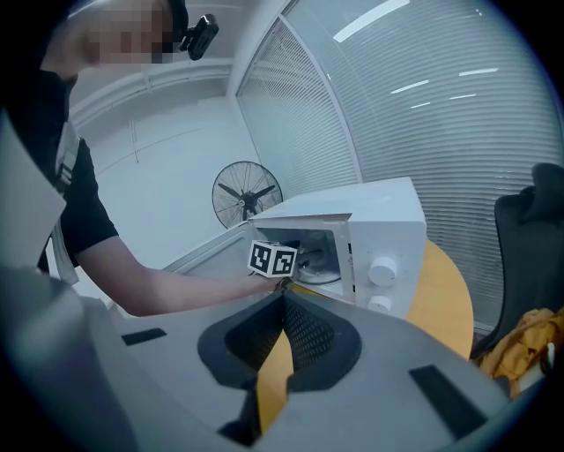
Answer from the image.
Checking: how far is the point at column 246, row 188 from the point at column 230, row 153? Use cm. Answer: 60.7 centimeters.
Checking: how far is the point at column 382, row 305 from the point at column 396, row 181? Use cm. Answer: 29.6 centimeters.
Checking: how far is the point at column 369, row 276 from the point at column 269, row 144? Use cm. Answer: 137.9 centimeters.
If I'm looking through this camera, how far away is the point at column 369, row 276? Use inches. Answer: 6.1 inches.
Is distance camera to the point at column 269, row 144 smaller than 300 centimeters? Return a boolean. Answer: True
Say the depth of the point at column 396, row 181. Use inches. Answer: 10.7 inches.
